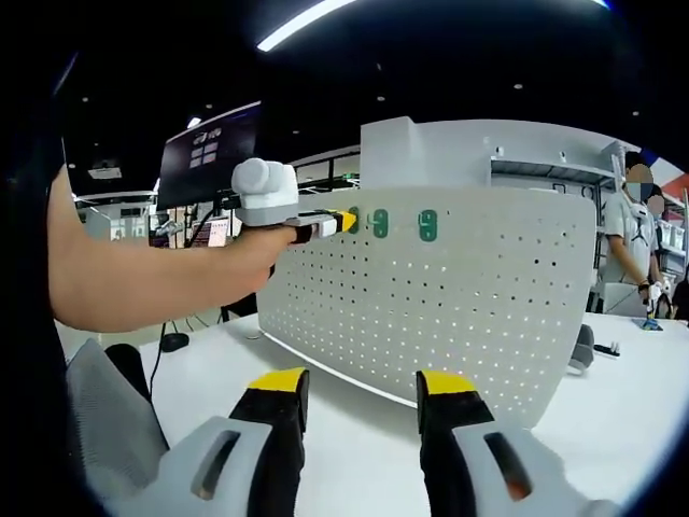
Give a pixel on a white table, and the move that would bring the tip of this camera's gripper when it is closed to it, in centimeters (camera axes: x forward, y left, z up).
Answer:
[323, 404], offset (22.7, 7.4, -19.9)

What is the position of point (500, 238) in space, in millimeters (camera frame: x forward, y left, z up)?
(250, -182, 33)

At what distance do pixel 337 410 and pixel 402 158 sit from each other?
9.492ft

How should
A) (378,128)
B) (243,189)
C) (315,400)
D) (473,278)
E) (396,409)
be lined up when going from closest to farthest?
(243,189), (473,278), (396,409), (315,400), (378,128)

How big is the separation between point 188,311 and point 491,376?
0.401 meters

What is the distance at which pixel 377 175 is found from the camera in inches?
112.72

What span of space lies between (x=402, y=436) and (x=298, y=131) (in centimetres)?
398.6

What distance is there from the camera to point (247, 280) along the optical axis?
22.6 centimetres

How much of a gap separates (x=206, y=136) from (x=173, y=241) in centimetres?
430.4

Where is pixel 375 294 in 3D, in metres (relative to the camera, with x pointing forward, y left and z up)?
(0.371, -0.028, -0.049)

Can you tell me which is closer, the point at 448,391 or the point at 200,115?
the point at 448,391

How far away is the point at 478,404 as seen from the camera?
6.4cm

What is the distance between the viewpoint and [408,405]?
0.351 meters

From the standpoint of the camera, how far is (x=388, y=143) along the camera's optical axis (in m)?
2.728

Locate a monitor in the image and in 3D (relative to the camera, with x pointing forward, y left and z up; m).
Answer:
(210, 151), at (0.647, 0.555, 0.426)

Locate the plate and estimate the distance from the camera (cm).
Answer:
[452, 312], 29.9 cm

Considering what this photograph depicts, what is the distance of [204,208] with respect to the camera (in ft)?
11.006

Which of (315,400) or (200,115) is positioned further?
(200,115)

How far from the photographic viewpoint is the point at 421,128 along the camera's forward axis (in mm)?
2596

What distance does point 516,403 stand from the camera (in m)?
0.241
